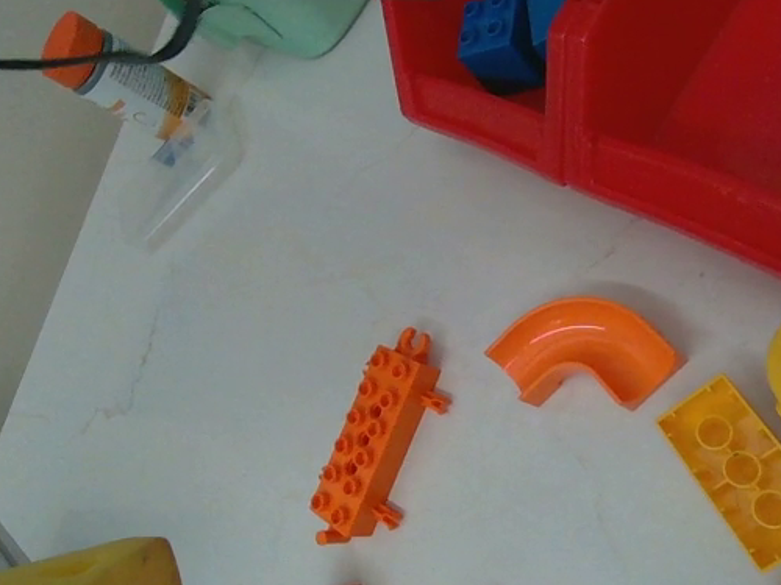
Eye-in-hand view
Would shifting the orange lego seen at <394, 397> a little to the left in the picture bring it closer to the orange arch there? no
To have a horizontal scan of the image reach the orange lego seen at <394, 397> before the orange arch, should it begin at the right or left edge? left
